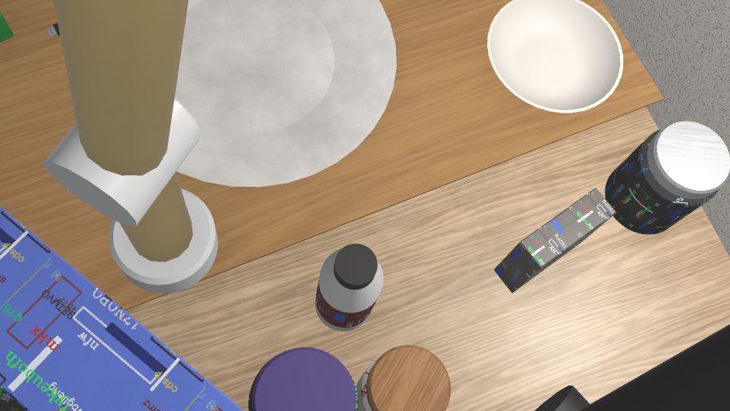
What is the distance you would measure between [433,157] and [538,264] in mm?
156

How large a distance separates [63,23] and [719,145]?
0.518 meters

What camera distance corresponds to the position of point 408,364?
0.529 m

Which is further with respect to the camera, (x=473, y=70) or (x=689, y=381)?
(x=473, y=70)

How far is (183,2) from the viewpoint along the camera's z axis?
10.81 inches

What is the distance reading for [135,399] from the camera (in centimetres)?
30.8

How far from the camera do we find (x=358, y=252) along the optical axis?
53.3 centimetres

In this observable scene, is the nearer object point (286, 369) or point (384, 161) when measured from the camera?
point (286, 369)

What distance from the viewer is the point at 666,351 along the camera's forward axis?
65.1 cm

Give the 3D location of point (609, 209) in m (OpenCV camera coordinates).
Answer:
(0.195, 0.003, 0.606)

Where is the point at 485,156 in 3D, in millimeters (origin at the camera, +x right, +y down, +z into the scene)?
(110, -45, 697)

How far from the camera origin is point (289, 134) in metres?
0.676

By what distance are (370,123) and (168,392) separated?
16.00 inches

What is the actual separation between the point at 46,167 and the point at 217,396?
209 mm

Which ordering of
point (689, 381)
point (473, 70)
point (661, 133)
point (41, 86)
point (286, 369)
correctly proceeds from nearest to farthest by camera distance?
point (689, 381) → point (286, 369) → point (661, 133) → point (41, 86) → point (473, 70)

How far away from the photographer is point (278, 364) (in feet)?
1.609

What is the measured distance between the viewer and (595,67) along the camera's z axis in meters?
0.732
